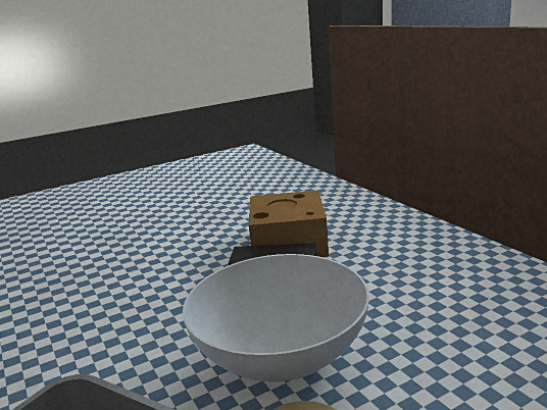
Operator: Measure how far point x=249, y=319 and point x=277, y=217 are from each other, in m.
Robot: Around 0.203 m.
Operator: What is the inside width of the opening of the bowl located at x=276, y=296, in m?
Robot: Around 0.186 m.
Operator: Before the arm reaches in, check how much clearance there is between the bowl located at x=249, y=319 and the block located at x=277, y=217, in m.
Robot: Around 0.131 m.
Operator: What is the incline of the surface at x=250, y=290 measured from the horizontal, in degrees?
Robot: Around 56°.
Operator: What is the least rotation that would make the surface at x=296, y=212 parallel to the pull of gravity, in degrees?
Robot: Around 87°.
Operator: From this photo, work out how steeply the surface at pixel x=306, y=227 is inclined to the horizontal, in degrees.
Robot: Around 90°.
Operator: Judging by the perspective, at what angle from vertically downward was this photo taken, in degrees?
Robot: Around 69°.
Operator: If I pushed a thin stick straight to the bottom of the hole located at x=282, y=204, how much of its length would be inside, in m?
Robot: Around 0.004 m.
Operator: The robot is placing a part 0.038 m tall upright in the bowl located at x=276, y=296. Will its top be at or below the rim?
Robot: Yes.
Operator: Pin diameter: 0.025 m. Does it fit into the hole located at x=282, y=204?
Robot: Yes.
